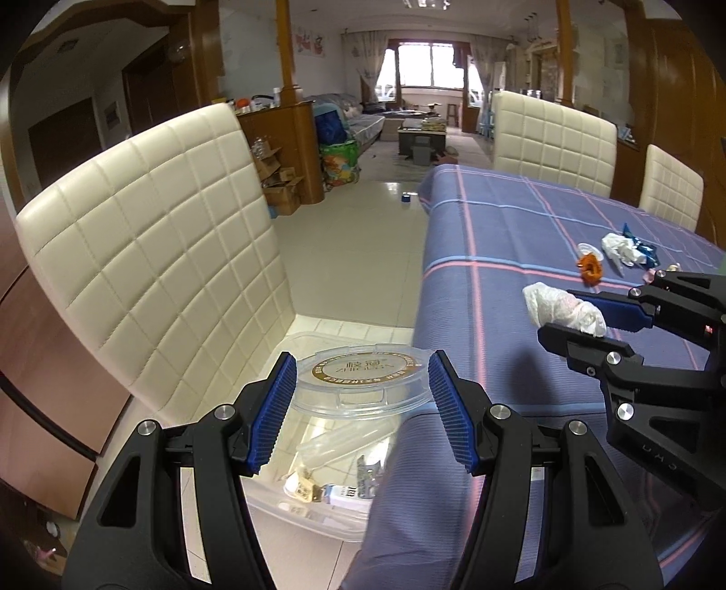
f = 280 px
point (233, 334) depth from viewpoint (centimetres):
44.4
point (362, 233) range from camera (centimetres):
183.2
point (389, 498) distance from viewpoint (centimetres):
14.0
